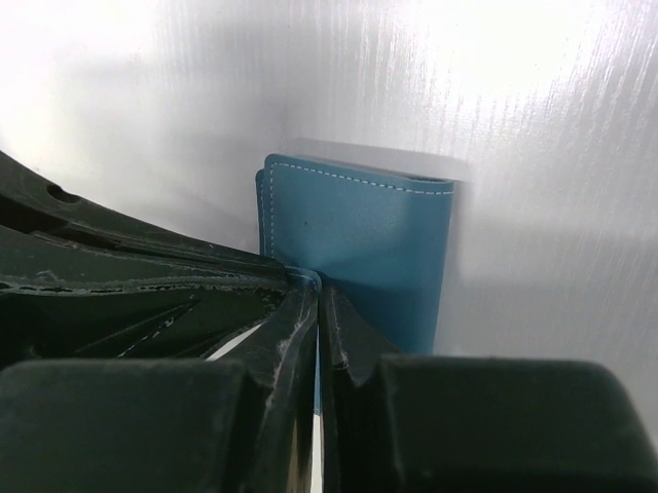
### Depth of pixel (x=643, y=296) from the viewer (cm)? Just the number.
12.1

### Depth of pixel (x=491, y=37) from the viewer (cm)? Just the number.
12.1

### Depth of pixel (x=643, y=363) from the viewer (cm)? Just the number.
12.7

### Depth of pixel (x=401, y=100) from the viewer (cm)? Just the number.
13.9

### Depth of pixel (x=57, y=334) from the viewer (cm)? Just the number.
11.2

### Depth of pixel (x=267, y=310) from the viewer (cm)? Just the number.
15.0

